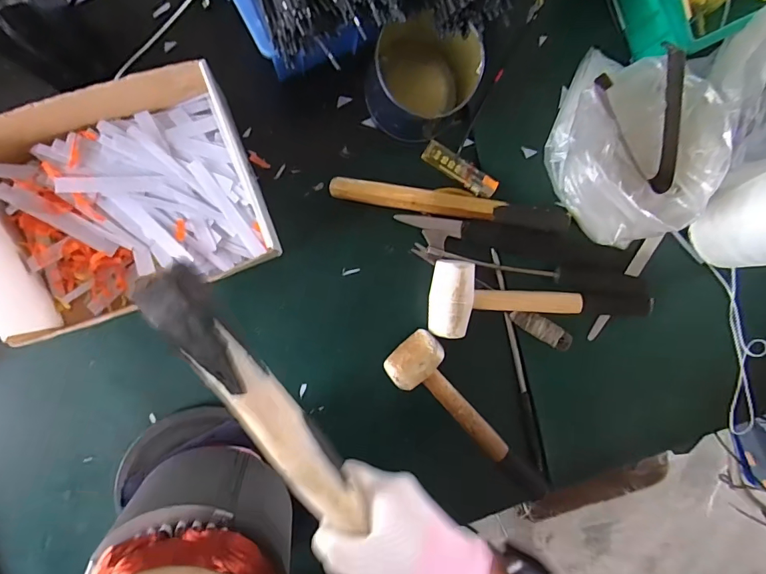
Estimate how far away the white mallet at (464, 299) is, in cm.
46.2
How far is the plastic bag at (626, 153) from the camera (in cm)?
43.3
